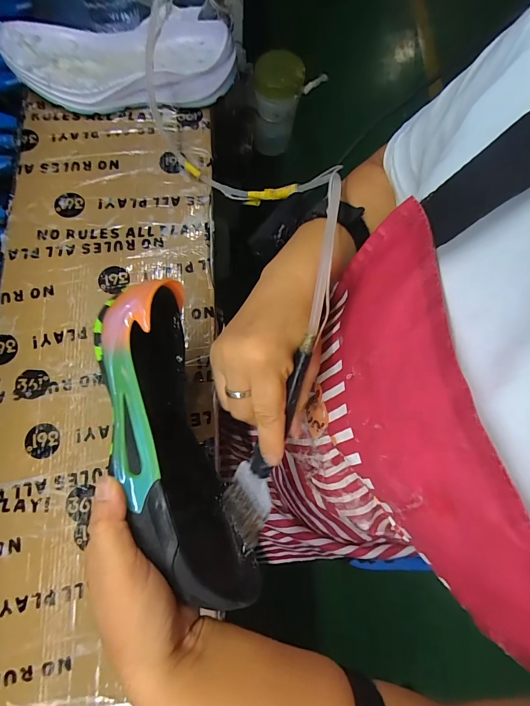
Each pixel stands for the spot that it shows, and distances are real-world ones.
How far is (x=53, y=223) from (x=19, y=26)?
24.2 centimetres

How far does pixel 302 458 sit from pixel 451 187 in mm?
254

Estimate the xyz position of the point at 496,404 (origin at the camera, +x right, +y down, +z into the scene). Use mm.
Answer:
(112, 25, 172)

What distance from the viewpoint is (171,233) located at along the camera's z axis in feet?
1.304

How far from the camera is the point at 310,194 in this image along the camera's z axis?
35.6 cm

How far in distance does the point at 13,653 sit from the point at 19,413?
8.26 inches

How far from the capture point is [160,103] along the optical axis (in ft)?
1.417

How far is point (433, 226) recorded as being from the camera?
195mm

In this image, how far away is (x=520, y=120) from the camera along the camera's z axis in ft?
0.583

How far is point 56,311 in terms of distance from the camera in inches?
14.27

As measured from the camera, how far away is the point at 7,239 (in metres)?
0.378

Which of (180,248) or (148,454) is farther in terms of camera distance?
(180,248)

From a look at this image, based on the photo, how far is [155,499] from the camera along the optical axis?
19.3cm

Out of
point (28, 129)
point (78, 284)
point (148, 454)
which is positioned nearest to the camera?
point (148, 454)

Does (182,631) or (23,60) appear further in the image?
(23,60)

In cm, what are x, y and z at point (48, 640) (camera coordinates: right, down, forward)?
(-19.3, 25.5, 29.1)

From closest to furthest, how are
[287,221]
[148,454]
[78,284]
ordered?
[148,454]
[287,221]
[78,284]

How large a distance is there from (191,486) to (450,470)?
0.594 ft

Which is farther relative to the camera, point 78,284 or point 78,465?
point 78,284

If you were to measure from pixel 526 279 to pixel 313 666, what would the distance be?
0.816ft

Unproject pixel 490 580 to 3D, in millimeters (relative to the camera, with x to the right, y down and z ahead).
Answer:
(98, 100, 153)

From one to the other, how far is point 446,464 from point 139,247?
0.365 m

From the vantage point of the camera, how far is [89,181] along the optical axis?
1.325 ft
